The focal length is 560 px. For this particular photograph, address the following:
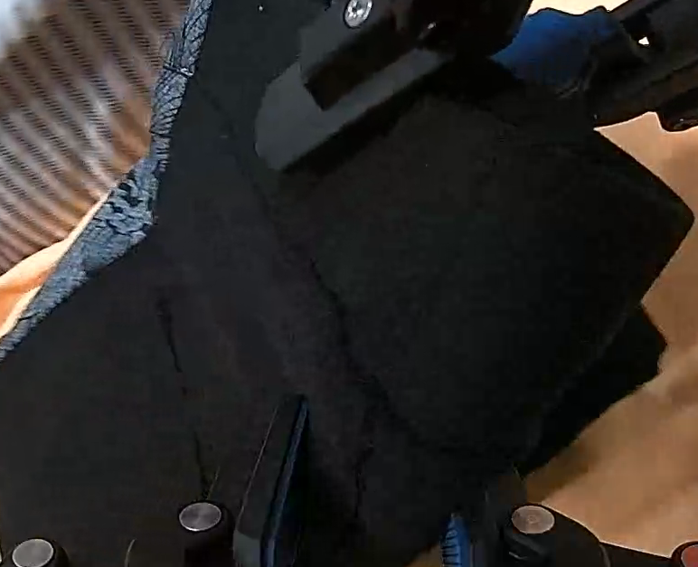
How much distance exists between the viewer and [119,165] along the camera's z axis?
0.29 metres

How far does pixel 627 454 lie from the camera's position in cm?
17.0

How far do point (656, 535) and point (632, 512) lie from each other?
13mm

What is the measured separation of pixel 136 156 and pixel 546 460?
0.841 ft

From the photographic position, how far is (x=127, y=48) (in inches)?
9.64

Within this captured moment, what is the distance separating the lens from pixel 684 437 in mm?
165

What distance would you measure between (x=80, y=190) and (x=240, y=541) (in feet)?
0.90

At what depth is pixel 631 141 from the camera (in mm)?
207

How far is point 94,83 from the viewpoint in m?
0.25

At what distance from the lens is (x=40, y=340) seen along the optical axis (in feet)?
0.73

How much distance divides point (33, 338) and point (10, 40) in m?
0.14

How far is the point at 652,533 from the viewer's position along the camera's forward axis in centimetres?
15.7

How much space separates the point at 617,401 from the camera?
17.7 cm

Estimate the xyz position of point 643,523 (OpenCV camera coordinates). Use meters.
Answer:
(0.100, 0.083, 0.160)

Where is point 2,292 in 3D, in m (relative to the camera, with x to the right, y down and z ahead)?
(-0.220, 0.007, 0.306)

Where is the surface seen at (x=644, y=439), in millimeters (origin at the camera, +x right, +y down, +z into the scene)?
(102, 55, 170)
